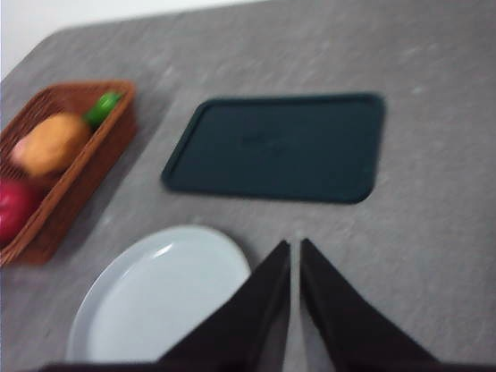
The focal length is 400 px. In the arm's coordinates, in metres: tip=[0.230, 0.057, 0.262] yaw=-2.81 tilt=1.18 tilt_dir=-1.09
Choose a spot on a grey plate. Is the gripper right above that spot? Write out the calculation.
Grey plate: at (156, 291)
Where the gripper would land: below the picture
Error right in the picture: about -0.221 m
Error up in the picture: about 0.126 m
Picture right, in the arm's axes = (cos(yaw), sin(yaw)) = (cos(-2.81), sin(-2.81)) = (-0.946, -0.326)
Picture up, in the arm's axes = (-sin(yaw), cos(yaw)) = (0.326, -0.946)
Move = error right * picture right + error up * picture up = -0.221 * (-0.946, -0.326) + 0.126 * (0.326, -0.946) = (0.250, -0.047) m
Target = tip + move = (0.230, 0.057) + (0.250, -0.047) = (0.480, 0.010) m
Length of the move = sqrt(0.250^2 + (-0.047)^2) = 0.254 m
Lined up (within 0.02 m)? 0.254 >= 0.02, so no
